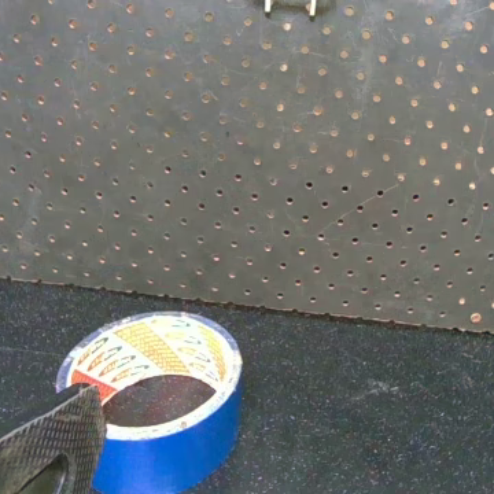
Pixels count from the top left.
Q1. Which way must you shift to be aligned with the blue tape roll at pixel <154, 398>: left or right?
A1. Going by the photo, left.

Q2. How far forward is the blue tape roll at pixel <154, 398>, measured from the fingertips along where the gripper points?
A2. Approx. 12.6 cm.

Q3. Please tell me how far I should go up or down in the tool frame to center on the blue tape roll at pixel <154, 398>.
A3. You'd move 13.7 cm down.

